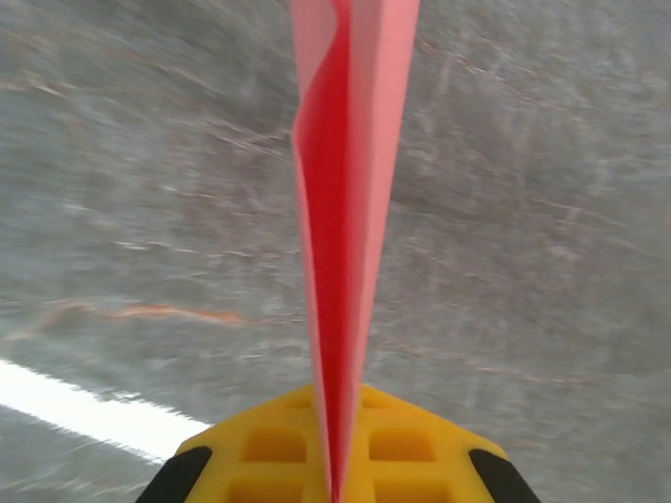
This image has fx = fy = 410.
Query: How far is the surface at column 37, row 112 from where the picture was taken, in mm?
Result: The depth is 167 mm.
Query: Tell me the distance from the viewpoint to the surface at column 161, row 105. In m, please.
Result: Maybe 0.184 m.
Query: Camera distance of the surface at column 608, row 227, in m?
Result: Close to 0.302 m.
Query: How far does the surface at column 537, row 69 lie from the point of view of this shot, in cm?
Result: 26.5 cm from the camera.
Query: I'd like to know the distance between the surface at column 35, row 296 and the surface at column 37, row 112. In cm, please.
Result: About 7.6 cm apart.
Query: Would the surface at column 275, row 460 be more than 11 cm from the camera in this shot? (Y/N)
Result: N
